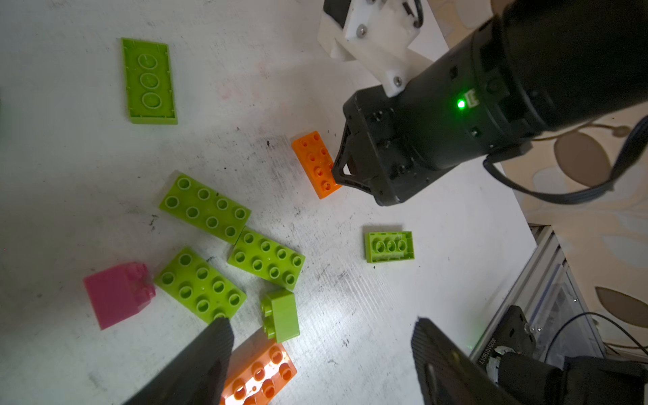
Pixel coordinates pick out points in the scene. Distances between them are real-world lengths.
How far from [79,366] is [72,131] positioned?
152 mm

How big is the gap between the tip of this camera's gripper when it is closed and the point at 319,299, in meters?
0.134

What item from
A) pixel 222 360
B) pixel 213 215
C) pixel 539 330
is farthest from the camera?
pixel 539 330

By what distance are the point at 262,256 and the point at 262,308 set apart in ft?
0.129

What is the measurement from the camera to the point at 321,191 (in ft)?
0.771

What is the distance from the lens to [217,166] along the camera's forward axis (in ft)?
0.666

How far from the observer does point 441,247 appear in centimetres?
30.8

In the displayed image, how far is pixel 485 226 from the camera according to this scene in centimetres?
35.8

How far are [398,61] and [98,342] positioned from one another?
267 mm

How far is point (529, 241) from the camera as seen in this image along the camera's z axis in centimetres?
40.6

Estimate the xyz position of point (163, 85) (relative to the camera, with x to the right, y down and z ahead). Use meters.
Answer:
(-0.129, -0.089, 0.184)

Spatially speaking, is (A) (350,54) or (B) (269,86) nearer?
(A) (350,54)

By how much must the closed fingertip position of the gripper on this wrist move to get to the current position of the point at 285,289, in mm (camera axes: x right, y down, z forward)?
(-33, 22, 104)

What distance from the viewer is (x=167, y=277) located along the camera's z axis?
16.7 cm

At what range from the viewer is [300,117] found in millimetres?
247

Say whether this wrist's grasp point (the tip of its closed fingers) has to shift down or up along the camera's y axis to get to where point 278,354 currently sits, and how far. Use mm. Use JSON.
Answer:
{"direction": "down", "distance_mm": 65}

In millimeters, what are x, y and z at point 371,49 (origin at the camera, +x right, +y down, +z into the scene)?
(32, -93, 147)

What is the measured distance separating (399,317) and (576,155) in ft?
1.396

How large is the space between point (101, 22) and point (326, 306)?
0.301m

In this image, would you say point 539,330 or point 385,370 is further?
point 539,330

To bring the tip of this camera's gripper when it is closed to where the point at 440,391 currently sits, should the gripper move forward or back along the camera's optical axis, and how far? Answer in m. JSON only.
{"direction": "back", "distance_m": 0.018}

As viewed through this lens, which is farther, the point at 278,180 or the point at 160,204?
the point at 278,180

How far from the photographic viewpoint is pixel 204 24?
0.718 ft

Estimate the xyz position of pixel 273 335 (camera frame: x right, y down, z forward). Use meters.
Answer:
(-0.038, 0.098, 0.177)

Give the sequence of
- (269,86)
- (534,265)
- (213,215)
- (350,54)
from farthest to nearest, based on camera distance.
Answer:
1. (534,265)
2. (269,86)
3. (213,215)
4. (350,54)

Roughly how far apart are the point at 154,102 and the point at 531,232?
0.627 metres

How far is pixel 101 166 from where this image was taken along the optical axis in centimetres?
16.9
